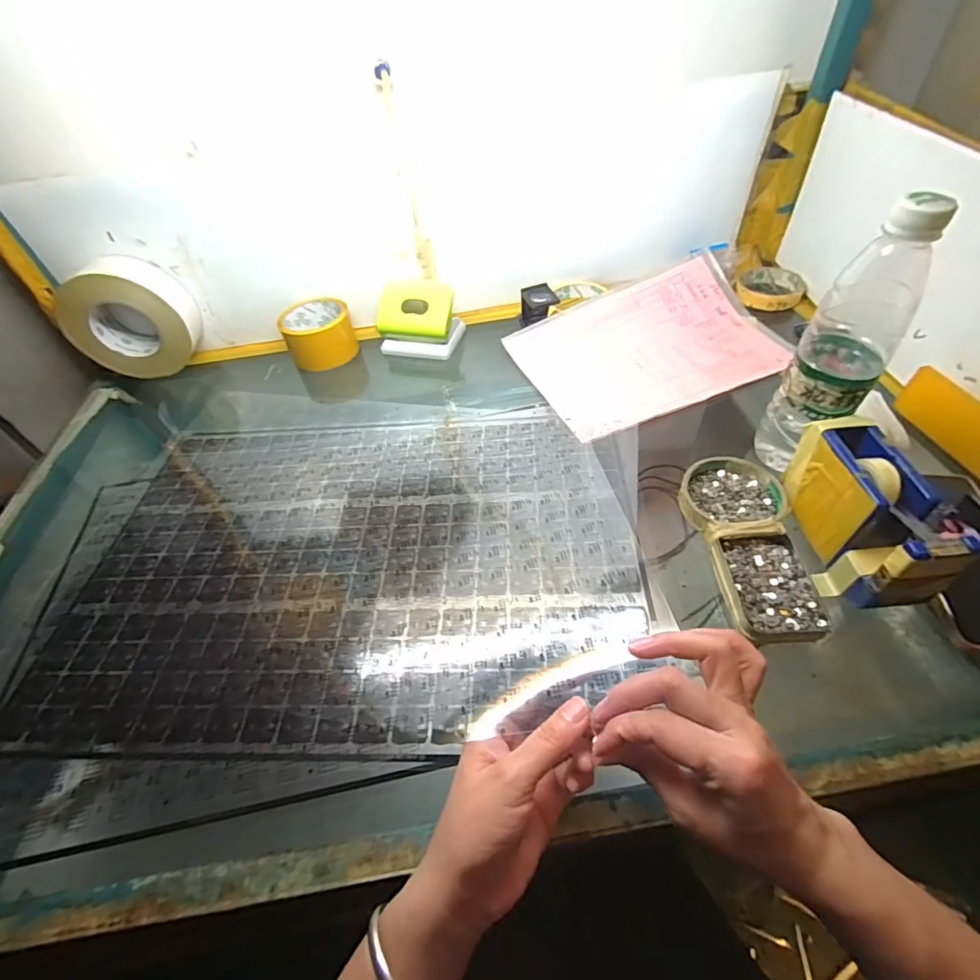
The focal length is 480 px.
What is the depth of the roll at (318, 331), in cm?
65.3
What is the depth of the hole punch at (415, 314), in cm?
63.3
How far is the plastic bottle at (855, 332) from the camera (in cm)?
38.4
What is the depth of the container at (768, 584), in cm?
36.9
